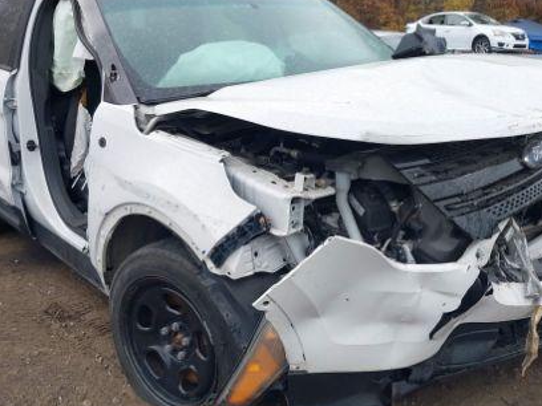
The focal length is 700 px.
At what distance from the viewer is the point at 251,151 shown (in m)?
2.71

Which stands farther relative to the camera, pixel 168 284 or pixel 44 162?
pixel 44 162

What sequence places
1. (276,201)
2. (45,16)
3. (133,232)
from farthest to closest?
1. (45,16)
2. (133,232)
3. (276,201)

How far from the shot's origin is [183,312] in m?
2.66

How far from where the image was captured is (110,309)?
117 inches

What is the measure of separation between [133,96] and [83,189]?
1053mm

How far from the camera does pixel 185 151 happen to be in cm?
256

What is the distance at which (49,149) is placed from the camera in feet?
12.5

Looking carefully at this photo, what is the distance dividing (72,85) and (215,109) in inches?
65.4

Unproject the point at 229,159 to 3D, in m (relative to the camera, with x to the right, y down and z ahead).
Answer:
(-0.15, -0.15, 2.53)

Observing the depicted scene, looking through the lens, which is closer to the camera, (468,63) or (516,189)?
(516,189)

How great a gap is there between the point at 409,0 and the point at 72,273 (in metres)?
33.3

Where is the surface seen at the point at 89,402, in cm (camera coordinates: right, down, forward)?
(-77, 85, 299)

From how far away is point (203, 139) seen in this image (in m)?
2.74

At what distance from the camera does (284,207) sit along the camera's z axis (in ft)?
7.54

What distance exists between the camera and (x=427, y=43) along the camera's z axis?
390 cm

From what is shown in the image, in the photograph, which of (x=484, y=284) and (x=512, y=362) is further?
(x=512, y=362)

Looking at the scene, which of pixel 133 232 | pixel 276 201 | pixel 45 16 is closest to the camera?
pixel 276 201

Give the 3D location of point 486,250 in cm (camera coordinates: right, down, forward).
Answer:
(73, 16, 239)

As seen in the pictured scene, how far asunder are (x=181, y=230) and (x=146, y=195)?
0.81 ft

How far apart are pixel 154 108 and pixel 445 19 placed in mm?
23907

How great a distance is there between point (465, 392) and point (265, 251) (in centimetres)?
125

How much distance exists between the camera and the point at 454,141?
2340mm
